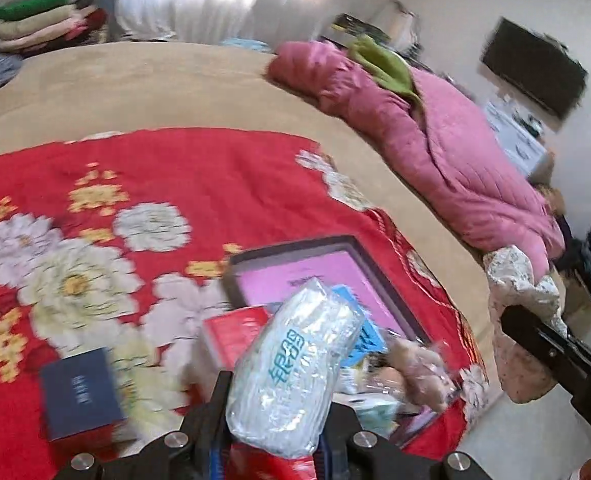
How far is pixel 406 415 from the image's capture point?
30.7 centimetres

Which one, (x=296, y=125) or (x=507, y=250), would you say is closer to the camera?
(x=507, y=250)

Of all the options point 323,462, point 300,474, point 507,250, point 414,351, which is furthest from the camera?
point 414,351

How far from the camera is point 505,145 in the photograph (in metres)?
1.69

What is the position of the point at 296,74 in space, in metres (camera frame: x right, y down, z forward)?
(0.015, -0.622, 1.049)

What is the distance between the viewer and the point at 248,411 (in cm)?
7.3

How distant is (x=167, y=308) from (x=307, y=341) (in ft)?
0.97

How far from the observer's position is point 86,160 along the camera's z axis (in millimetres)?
467

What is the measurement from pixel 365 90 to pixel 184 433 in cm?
108.5

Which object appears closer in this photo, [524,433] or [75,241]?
[75,241]

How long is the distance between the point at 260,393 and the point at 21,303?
15.09 inches

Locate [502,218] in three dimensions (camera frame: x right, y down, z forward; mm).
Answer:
(523, -80, 672)

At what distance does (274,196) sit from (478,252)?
1.809 feet

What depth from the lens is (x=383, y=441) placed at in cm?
6.9

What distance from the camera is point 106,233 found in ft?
1.28

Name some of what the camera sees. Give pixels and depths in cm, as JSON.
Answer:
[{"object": "dark tray", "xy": [373, 272], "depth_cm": 48.5}, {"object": "plastic-wrapped tissue pack", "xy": [296, 369], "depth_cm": 8.2}, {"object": "red floral blanket", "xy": [153, 182], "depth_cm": 49.0}]

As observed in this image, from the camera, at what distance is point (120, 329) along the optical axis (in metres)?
0.30

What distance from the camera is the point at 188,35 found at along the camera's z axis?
208.8 centimetres
